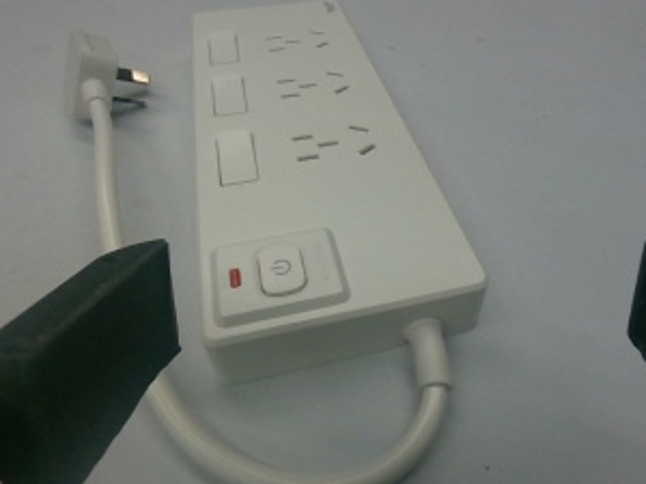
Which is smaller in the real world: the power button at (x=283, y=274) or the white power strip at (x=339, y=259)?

the power button

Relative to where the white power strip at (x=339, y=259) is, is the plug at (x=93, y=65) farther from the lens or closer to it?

farther

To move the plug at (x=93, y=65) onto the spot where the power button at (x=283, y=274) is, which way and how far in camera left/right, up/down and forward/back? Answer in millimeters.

99 mm right, 88 mm down, 74 mm back

